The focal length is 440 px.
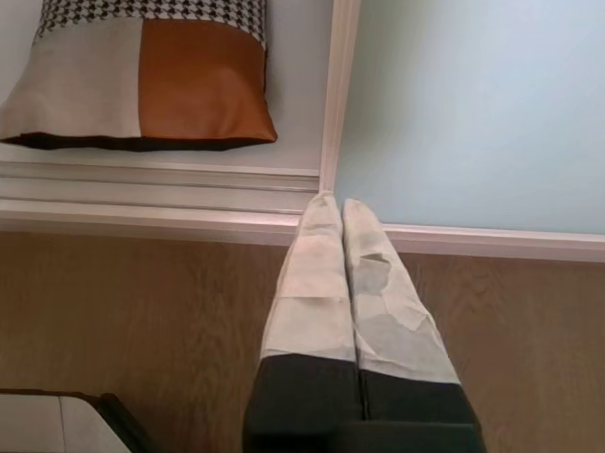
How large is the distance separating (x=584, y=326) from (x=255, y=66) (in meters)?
0.72

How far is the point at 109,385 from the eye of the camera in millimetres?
689

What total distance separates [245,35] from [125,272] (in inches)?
17.84

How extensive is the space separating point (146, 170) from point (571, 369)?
80.0 centimetres

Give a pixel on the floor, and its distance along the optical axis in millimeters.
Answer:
[62,307], 736 millimeters

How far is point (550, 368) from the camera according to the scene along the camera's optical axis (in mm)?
740

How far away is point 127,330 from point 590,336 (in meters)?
0.79

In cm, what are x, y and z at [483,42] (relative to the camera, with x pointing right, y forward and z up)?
(15.4, 37.8, 15.7)

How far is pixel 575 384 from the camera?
2.405ft

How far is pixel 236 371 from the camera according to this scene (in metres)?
0.70

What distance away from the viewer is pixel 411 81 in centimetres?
42.3

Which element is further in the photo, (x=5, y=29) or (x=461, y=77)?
(x=5, y=29)

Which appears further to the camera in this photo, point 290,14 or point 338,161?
point 290,14

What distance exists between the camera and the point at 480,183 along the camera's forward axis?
1.947 feet

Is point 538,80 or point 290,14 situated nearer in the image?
point 538,80

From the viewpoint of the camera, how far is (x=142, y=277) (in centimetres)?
76.0

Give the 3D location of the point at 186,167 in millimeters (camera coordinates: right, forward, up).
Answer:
(-200, 760, 102)

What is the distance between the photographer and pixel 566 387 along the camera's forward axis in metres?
0.73
